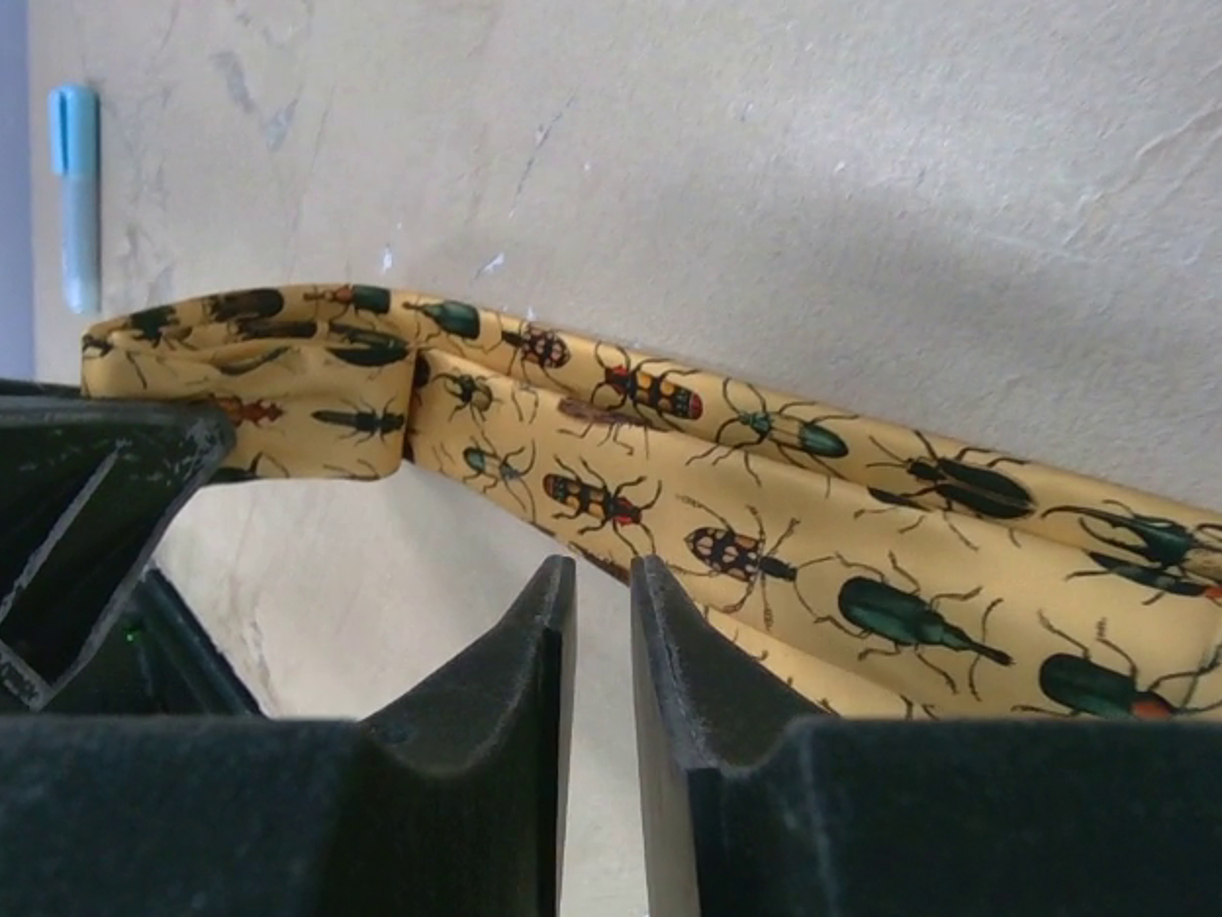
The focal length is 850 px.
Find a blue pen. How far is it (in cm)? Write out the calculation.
Position in the image: (73, 106)
Opposite edges: (72, 85), (81, 312)
Size in pixels = √((81 − 72)² + (312 − 85)²) = 227 px
True size ≈ 11.7 cm
Depth = focal length × true size / size in pixels = 850 × 11.7 / 227 = 43.8 cm
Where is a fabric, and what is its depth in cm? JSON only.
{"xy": [944, 579], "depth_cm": 14.7}
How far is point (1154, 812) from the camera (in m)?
0.032
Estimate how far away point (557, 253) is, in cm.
21.7
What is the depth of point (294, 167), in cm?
30.4
